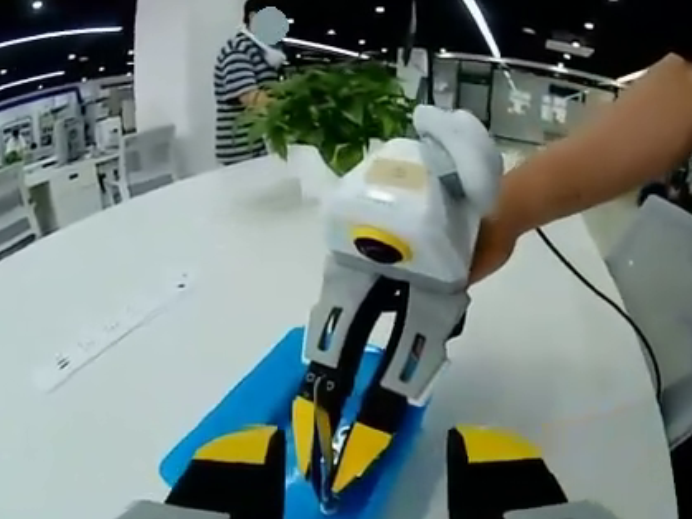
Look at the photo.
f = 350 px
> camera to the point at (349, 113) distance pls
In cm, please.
Approximately 62.5 cm
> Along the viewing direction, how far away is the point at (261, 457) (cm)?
Approximately 8.3 cm
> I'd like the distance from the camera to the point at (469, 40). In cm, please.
Approximately 457.1 cm
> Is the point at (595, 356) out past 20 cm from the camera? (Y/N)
Y
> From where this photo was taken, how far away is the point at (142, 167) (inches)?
Approximately 87.4 in
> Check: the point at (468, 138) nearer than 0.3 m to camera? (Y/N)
Y
